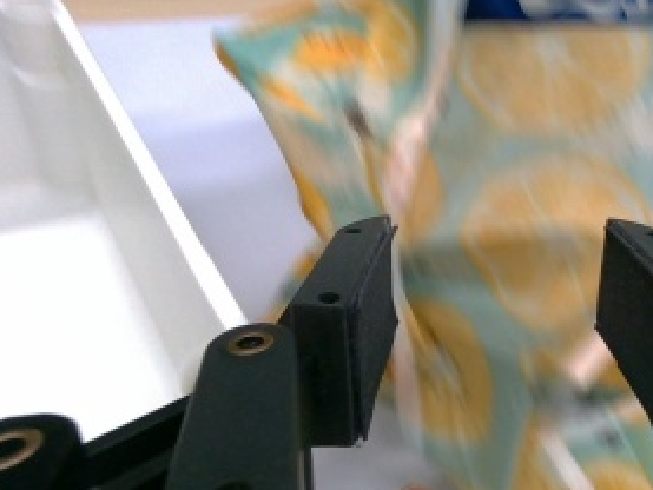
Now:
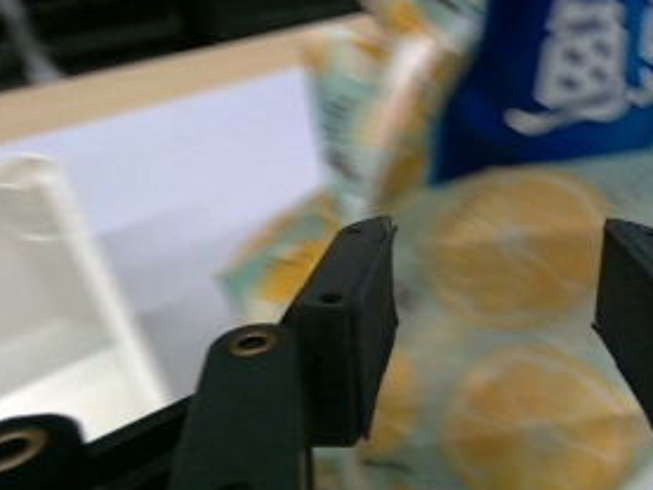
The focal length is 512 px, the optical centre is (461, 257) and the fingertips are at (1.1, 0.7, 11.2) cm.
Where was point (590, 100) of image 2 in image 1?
out of view
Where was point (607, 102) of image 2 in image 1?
[603, 2]
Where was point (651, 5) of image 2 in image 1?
out of view
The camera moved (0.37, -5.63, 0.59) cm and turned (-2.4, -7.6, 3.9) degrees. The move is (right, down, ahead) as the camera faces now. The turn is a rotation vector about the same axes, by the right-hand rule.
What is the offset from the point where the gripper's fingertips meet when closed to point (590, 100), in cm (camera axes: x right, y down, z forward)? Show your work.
Same point in image 1: out of view, so can't triangulate
Estimated depth ≈ 15.3 cm
Right of the camera = (x - centre x) · depth / focal length = (590 - 461) · 15.3 / 512 = 3.9 cm
Down from the camera = (y - centre y) · depth / focal length = (100 - 257) · 15.3 / 512 = -4.7 cm
From the fingertips = (right, down, depth) - fingertips = (3.9, -4.7, 15.3) - (1.1, 0.7, 11.2) = (2.8, -5.4, 4.1) cm
Between the fingers? no
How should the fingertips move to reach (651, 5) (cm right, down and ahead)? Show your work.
Same point in image 1: out of view, so can't triangulate
Estimated depth ≈ 15.2 cm
Right of the camera = (x - centre x) · depth / focal length = (651 - 461) · 15.2 / 512 = 5.6 cm
Down from the camera = (y - centre y) · depth / focal length = (5 - 257) · 15.2 / 512 = -7.5 cm
From the fingertips = (right, down, depth) - fingertips = (5.6, -7.5, 15.2) - (1.1, 0.7, 11.2) = (4.5, -8.2, 4.0) cm
Between the fingers? no
